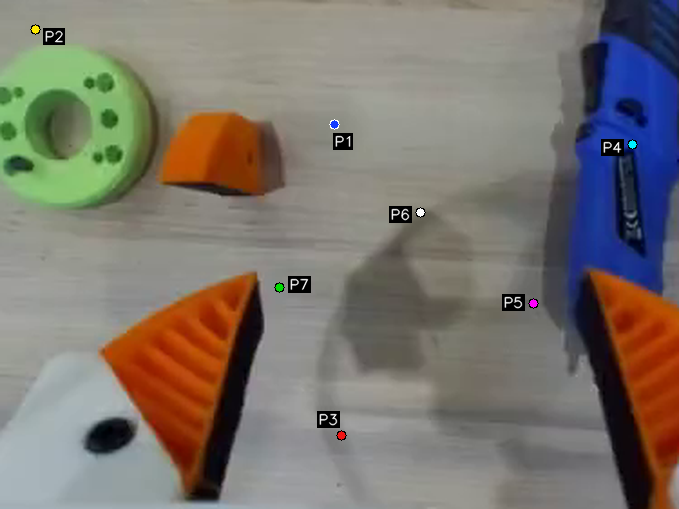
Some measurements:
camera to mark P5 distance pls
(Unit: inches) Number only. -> 14
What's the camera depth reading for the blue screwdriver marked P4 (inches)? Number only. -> 12
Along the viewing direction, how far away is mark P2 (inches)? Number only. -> 16
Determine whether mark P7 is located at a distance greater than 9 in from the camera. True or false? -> true
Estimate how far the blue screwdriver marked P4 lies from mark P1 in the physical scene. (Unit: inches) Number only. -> 6
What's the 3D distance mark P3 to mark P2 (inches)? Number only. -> 11
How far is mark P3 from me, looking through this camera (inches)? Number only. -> 15
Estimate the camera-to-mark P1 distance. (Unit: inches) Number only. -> 15
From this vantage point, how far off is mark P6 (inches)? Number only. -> 14
